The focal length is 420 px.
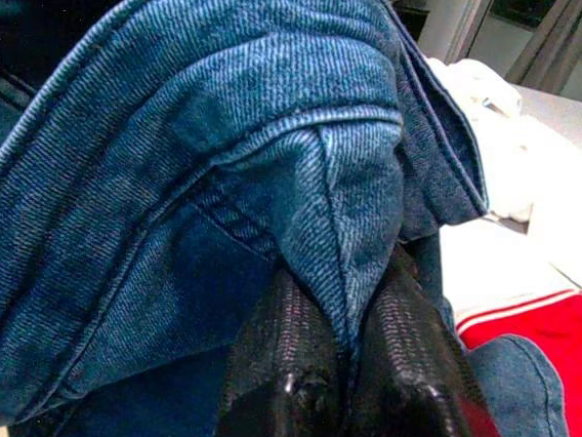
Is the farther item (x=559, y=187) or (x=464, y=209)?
(x=559, y=187)

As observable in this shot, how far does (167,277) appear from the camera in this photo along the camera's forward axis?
0.333 feet

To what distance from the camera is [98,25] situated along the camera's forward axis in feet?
0.23

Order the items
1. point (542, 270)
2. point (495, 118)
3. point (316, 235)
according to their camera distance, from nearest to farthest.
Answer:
point (316, 235)
point (542, 270)
point (495, 118)

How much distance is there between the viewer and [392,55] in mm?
85

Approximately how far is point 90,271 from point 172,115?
0.135 ft

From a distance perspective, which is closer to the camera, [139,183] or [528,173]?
[139,183]

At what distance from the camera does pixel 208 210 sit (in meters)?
0.10

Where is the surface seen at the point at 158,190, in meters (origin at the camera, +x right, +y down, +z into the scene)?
(-0.029, -0.006, 0.091)

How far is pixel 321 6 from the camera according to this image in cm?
7.4

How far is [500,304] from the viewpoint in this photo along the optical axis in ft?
1.00

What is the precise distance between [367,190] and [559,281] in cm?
35.1

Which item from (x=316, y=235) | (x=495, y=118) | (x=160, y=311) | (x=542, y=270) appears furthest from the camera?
(x=495, y=118)

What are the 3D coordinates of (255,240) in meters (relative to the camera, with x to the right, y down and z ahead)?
(-0.008, 0.005, 0.096)

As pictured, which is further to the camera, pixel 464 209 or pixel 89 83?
pixel 464 209

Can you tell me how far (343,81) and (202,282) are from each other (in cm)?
6.1

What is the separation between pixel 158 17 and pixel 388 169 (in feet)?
0.16

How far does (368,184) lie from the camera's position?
0.07 meters

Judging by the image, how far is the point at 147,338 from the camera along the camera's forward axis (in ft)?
0.34

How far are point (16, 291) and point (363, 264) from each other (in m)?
0.07

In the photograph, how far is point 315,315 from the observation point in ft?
0.21

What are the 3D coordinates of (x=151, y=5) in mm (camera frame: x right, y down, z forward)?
(-25, -37, 71)

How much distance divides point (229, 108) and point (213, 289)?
0.164 ft
